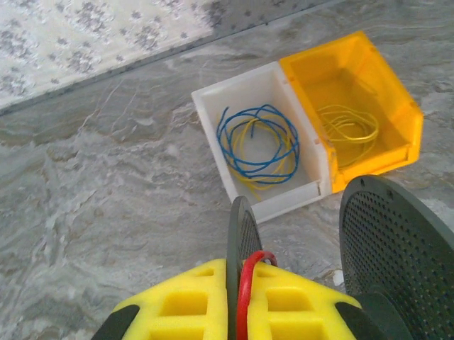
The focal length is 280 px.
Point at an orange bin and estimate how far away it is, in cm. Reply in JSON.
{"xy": [344, 72], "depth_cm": 41.9}
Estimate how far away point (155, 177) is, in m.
0.41
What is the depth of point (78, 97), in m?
0.47
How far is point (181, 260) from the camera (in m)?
0.37
